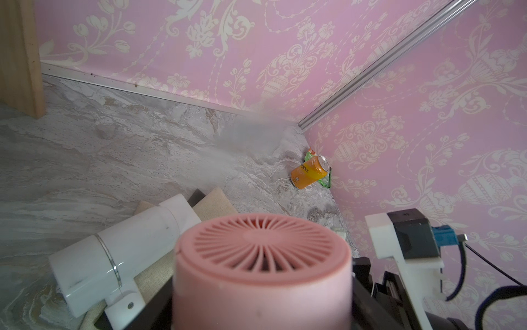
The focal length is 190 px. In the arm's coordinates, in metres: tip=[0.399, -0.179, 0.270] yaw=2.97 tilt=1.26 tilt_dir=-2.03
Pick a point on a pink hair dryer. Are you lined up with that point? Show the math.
Pink hair dryer: at (258, 257)
Spot straight below the gripper: (261, 267)
Gap right in the picture ≈ -0.022 m
Gap up in the picture ≈ -0.003 m
Picture right, in the arm's axes = (cos(yaw), sin(yaw)) = (cos(2.97), sin(2.97)) = (-0.985, 0.171)
Picture up, in the arm's axes = (-sin(yaw), cos(yaw)) = (-0.171, -0.985)
Move = gap right * picture right + gap up * picture up = -0.022 * (-0.985, 0.171) + (-0.003) * (-0.171, -0.985) = (0.022, -0.001) m
Target = tip + move = (0.399, -0.179) + (0.022, -0.001) = (0.421, -0.180) m
Length of the move = sqrt(0.022^2 + (-0.001)^2) = 0.022 m
Lined up (within 0.02 m)? 0.022 >= 0.02, so no
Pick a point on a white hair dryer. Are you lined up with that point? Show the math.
White hair dryer: at (96, 267)
Spot straight below the gripper: (261, 267)
Gap right in the picture ≈ -0.061 m
Gap up in the picture ≈ 0.021 m
Picture right, in the arm's axes = (cos(yaw), sin(yaw)) = (cos(2.97), sin(2.97)) = (-0.985, 0.171)
Picture up, in the arm's axes = (-sin(yaw), cos(yaw)) = (-0.171, -0.985)
Move = gap right * picture right + gap up * picture up = -0.061 * (-0.985, 0.171) + 0.021 * (-0.171, -0.985) = (0.056, -0.031) m
Target = tip + move = (0.399, -0.179) + (0.056, -0.031) = (0.455, -0.210) m
Length of the move = sqrt(0.056^2 + (-0.031)^2) = 0.064 m
Lined up (within 0.02 m)? 0.064 >= 0.02, so no
